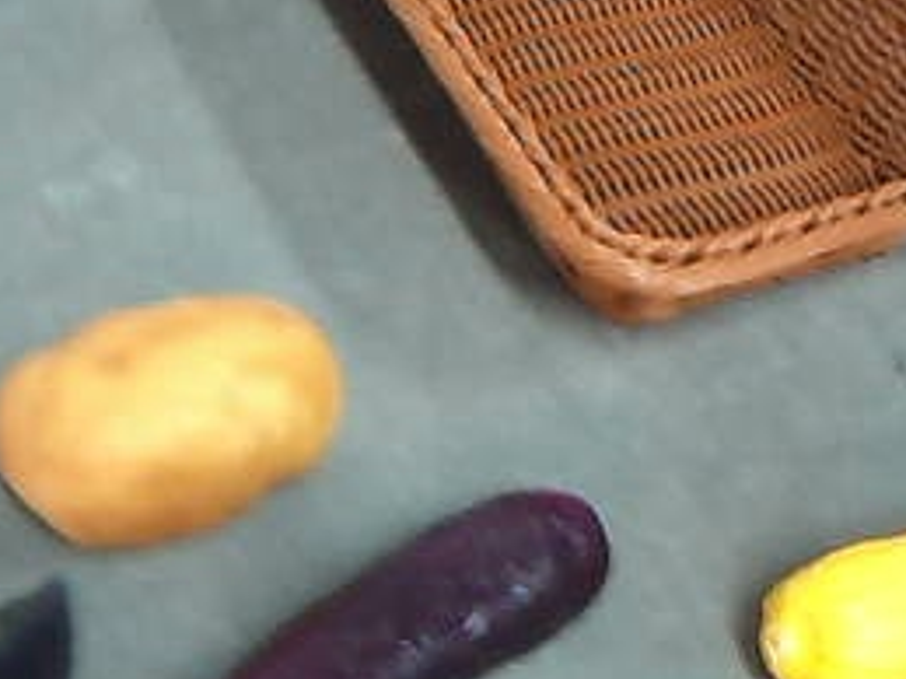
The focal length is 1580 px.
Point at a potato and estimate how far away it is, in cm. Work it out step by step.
Position in the image: (152, 425)
Opposite edges: (136, 305), (198, 531)
Span in the image = sqrt((198 - 136)**2 + (531 - 305)**2) = 234 px
Real span ~ 6.2 cm
Distance from the camera = focal length * real span / span in the image = 1580 * 6.2 / 234 = 41.9 cm
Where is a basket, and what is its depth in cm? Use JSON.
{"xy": [711, 78], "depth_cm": 60.8}
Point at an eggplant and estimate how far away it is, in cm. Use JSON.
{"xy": [508, 568], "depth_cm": 40.8}
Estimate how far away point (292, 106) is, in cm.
55.7
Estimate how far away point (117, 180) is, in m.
0.517
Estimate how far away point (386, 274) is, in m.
0.515
